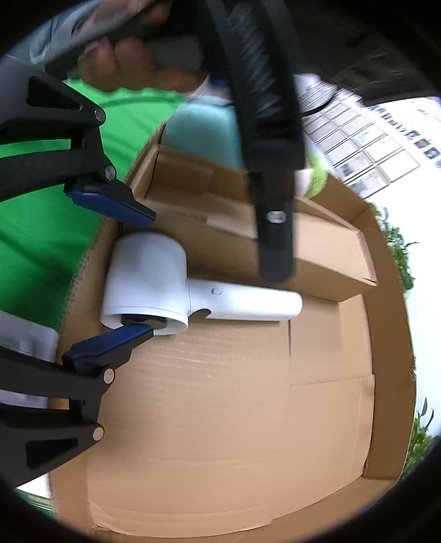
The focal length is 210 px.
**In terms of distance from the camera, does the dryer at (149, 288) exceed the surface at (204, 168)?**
no

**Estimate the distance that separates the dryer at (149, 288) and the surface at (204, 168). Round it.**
0.12 meters

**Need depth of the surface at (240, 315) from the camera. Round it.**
0.17 meters

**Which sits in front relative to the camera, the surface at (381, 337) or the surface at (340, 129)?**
the surface at (381, 337)

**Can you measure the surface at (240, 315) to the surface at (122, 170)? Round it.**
0.21 meters

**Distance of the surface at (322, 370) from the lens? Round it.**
0.19 meters

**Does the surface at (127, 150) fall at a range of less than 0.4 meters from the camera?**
yes

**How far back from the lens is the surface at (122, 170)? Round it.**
0.21 meters

